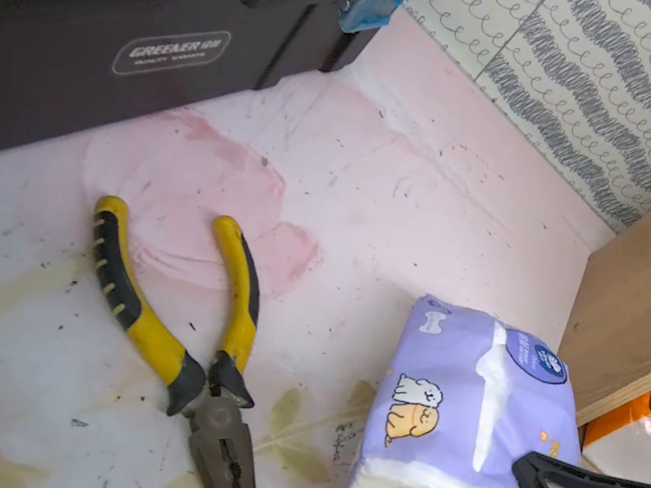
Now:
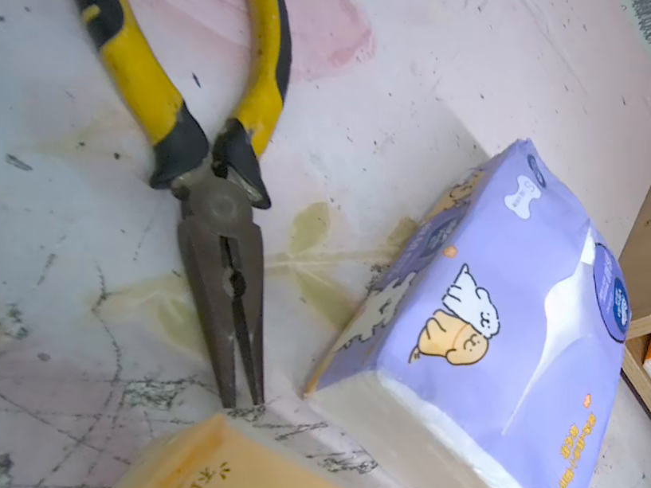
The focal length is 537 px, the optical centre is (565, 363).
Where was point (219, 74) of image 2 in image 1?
[208, 315]
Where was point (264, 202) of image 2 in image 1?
[249, 404]
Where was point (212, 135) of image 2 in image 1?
[207, 367]
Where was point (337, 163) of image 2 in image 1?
[302, 355]
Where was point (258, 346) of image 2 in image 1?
out of view
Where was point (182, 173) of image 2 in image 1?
[188, 401]
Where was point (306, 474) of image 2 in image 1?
out of view
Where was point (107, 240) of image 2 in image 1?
[141, 461]
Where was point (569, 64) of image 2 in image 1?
[489, 212]
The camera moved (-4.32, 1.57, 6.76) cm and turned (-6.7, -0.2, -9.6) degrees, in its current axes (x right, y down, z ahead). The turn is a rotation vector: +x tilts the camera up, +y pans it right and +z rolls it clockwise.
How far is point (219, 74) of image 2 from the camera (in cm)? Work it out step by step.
Same point in image 1: (208, 315)
Lens distortion: small, but non-square pixels can throw off triangulation
Estimated depth ≈ 19.3 cm
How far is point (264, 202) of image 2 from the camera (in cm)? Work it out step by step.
Same point in image 1: (249, 404)
Lens distortion: small, but non-square pixels can throw off triangulation
Estimated depth ≈ 18.7 cm
